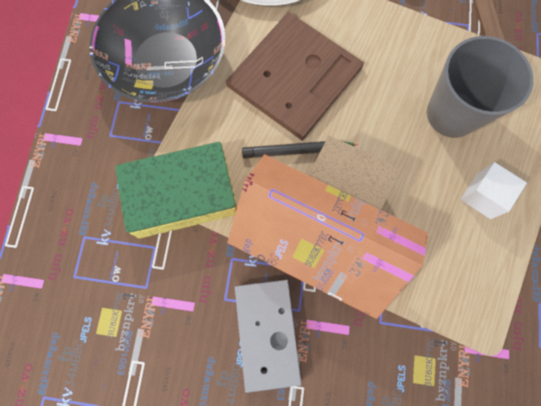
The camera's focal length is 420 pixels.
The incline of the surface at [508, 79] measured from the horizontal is 81°.
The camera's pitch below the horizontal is 76°.
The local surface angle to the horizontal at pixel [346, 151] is 0°.
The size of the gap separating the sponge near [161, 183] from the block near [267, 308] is 7.3 centimeters.
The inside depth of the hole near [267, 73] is 0.7 centimeters.
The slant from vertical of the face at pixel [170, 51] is 90°.
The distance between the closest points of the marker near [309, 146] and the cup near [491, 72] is 8.5 centimeters.
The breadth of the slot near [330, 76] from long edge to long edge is 1.4 centimeters.
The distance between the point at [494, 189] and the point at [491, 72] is 12.3 centimeters.
